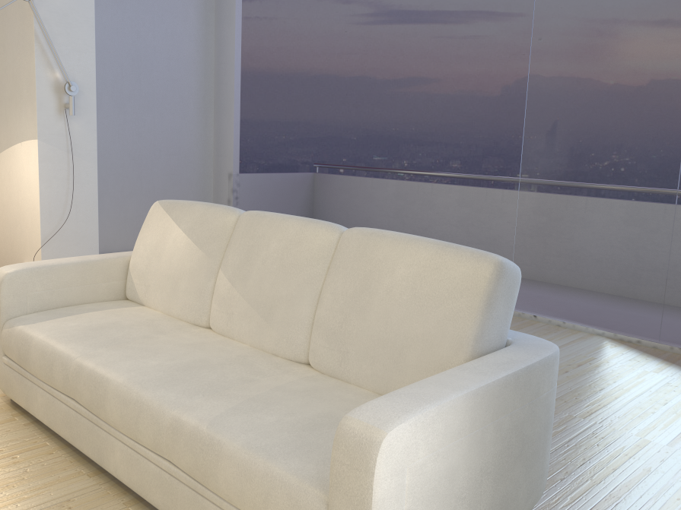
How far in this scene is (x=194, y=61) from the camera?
6521 mm

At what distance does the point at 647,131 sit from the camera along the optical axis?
3.99m

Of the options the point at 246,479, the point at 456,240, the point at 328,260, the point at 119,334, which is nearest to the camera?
the point at 246,479

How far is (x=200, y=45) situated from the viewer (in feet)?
21.5

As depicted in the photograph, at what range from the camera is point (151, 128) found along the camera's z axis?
6.29m

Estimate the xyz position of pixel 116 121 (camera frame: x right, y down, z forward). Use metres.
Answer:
(-2.02, -1.20, 6.02)

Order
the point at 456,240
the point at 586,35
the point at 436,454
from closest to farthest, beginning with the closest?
1. the point at 436,454
2. the point at 586,35
3. the point at 456,240

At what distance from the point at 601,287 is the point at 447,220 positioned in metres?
2.22

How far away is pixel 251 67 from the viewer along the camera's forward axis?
978cm

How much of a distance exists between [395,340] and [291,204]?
5.34m

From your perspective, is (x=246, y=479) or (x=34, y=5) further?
(x=34, y=5)

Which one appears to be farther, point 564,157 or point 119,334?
point 564,157

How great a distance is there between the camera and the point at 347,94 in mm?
9765

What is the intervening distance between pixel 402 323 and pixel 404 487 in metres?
0.65

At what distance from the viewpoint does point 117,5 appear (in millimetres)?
5871

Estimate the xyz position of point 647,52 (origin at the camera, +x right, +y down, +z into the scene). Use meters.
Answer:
(1.77, -1.18, 3.94)

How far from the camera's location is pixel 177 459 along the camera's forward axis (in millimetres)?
1897

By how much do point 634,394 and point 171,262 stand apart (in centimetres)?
226

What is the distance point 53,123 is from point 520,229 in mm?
3010

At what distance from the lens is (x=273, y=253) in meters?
2.49

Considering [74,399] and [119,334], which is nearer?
[74,399]

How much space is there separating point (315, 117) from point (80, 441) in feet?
26.2

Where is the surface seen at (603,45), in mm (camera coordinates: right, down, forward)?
(1587, -1270, 4111)
